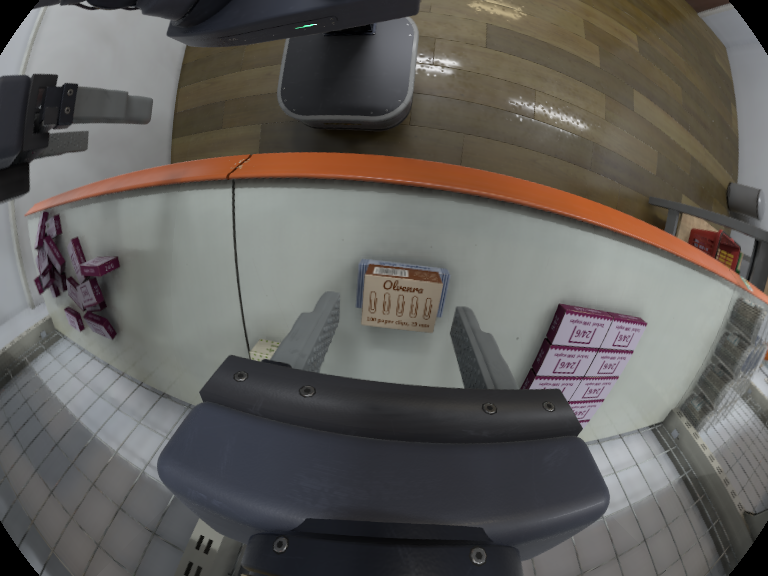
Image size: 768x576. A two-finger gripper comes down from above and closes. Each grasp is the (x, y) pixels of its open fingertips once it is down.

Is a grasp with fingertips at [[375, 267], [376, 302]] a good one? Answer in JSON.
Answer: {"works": false, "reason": "too_narrow"}

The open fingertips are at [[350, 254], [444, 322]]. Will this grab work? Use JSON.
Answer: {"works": true}

